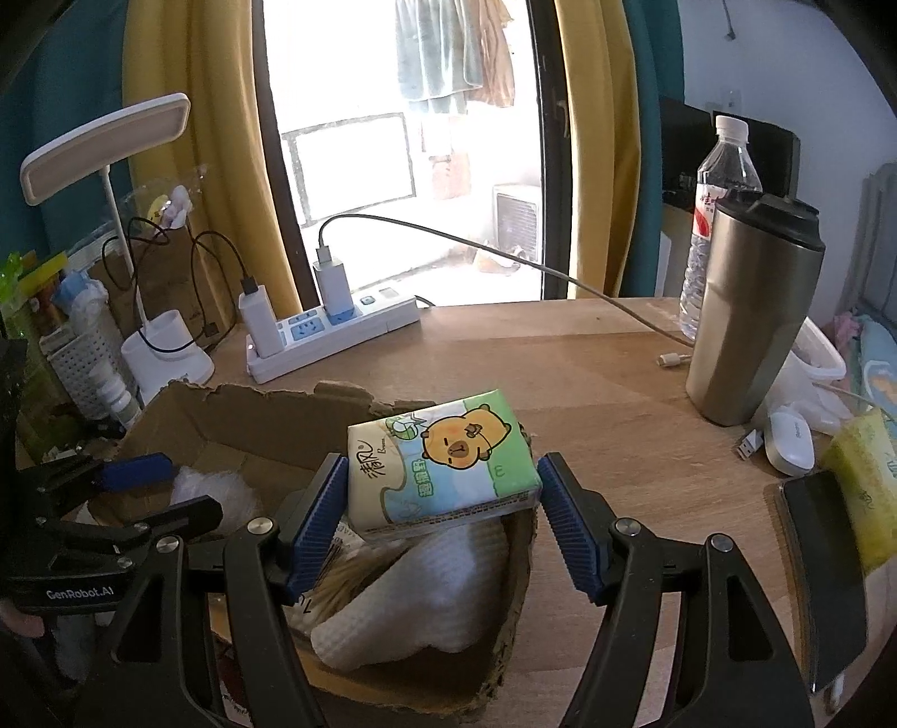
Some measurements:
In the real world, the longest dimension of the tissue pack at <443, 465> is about 6 cm.
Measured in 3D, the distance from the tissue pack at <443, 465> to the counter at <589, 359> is 22 cm.
